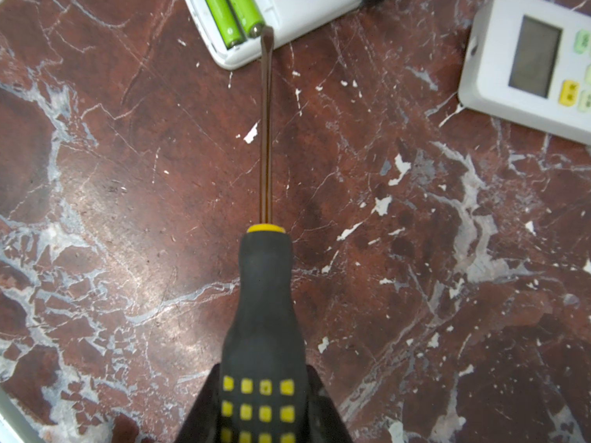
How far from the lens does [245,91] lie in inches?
5.55

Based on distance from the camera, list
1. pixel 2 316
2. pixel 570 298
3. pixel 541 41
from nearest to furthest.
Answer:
pixel 2 316
pixel 541 41
pixel 570 298

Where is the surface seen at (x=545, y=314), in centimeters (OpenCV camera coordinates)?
(15.2, 5.4, 18.6)

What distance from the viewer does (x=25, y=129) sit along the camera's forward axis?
0.12 meters

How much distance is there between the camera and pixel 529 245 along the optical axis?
0.18m

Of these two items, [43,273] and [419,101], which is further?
[419,101]

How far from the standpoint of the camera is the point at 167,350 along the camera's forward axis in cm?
13.4

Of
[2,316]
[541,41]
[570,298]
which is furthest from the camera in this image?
[570,298]

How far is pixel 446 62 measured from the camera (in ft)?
0.55

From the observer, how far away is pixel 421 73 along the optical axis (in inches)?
6.43

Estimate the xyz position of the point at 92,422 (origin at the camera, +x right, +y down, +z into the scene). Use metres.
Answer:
(-0.109, 0.101, 0.126)

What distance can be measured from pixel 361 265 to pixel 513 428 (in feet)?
0.46

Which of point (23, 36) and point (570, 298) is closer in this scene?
point (23, 36)

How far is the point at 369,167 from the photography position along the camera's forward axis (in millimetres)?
158

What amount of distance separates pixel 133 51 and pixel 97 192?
0.07 meters

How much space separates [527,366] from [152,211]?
24.1 cm

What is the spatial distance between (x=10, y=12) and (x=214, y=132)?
11.3 centimetres

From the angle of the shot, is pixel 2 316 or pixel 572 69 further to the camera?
pixel 572 69

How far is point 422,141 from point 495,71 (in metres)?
0.04

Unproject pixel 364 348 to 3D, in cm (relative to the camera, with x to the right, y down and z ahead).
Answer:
(3.9, 6.9, 15.9)

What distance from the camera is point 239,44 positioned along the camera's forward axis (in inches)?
4.98

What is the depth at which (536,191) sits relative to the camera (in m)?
0.18
